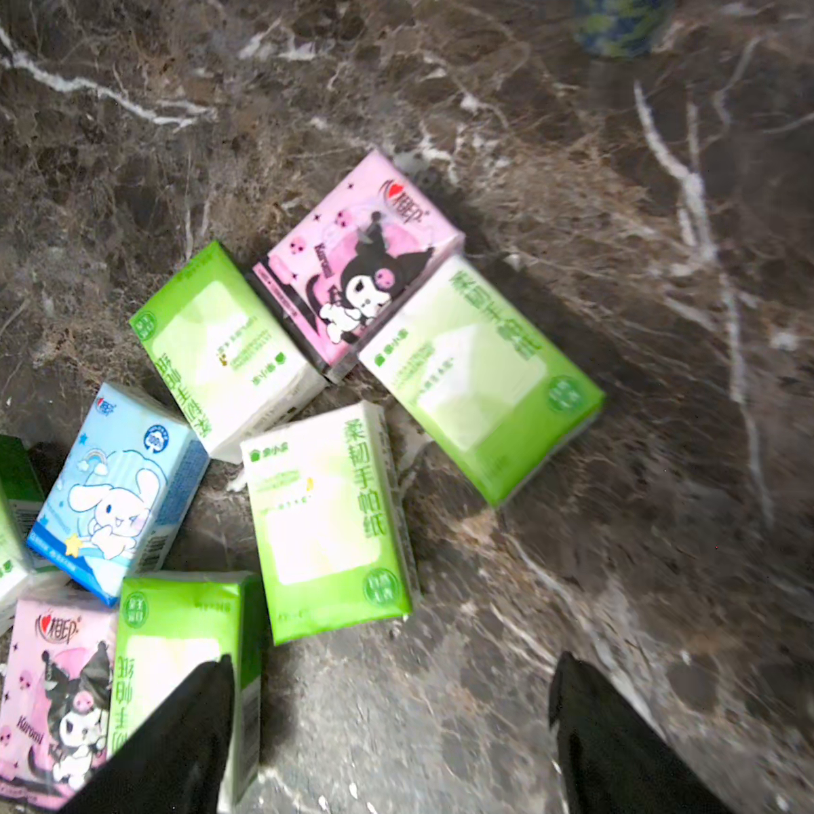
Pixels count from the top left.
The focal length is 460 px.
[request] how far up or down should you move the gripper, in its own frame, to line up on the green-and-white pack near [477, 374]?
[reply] You'd move 1.2 inches up.
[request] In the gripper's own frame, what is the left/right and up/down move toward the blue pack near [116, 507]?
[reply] Move the gripper 4.4 inches left and 1.0 inches down.
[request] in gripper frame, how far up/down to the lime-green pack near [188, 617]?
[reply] Shift 2.0 inches down.
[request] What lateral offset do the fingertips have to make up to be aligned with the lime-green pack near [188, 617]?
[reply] Just about 3.0 inches left.
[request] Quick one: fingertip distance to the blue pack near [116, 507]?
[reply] I estimate 5.7 inches.
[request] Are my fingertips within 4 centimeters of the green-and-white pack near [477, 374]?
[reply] No
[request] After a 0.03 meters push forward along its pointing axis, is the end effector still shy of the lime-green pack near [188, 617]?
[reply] Yes
